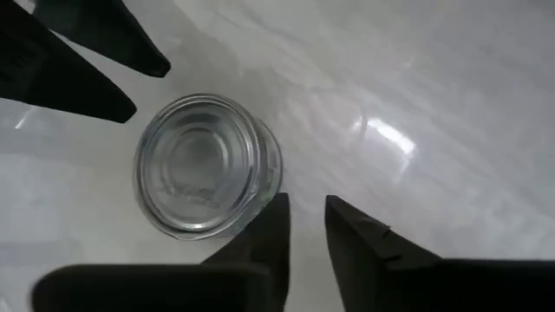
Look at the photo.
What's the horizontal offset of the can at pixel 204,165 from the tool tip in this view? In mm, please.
The lateral shift required before the jaws line up with the can at pixel 204,165 is 51 millimetres to the left.
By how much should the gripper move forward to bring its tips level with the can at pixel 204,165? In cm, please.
For the fingertips to be even with the can at pixel 204,165, the arm must advance 4.2 centimetres.
